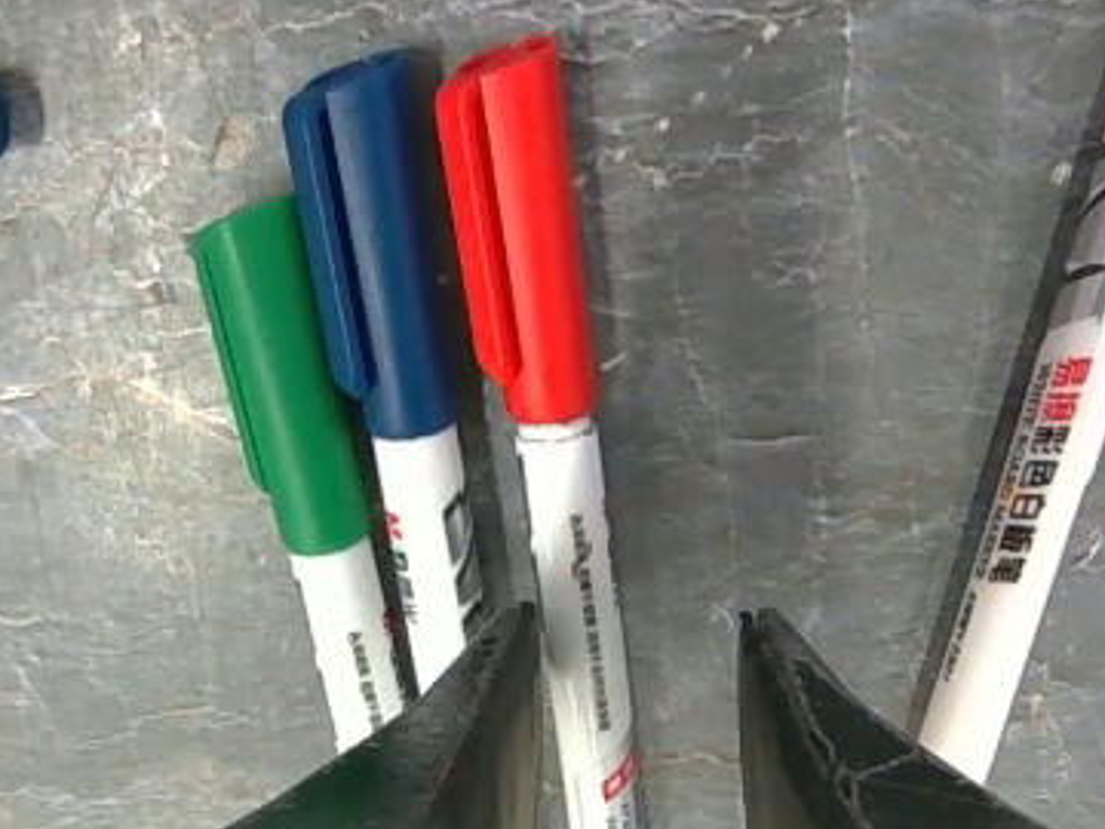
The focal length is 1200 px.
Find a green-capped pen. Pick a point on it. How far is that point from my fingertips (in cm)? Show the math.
Where the fingertips would meet: at (638, 649), depth: about 14.9 cm
Green-capped pen: at (256, 277), depth: about 13.1 cm
Ahead = object depth - fingertip depth = 13.1 - 14.9 = -1.8 cm
Right of the fingertips: about -4.2 cm
Down from the fingertips: about -4.3 cm
Total distance = sqrt(ahead^2 + right^2 + down^2) = sqrt((-1.8)^2 + (-4.2)^2 + (-4.3)^2) = 6.3 cm
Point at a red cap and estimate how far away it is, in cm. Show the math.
Pixel: (501, 108)
Edges: (493, 52), (538, 420)
Span in pixels = sqrt((538 - 493)^2 + (420 - 52)^2) = 371 px
Actual span: about 4.0 cm
Depth = focal length * actual span / span in pixels = 1200 * 4.0 / 371 = 12.9 cm
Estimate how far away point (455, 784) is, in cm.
9.2
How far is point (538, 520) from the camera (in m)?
0.145
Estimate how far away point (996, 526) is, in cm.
15.0
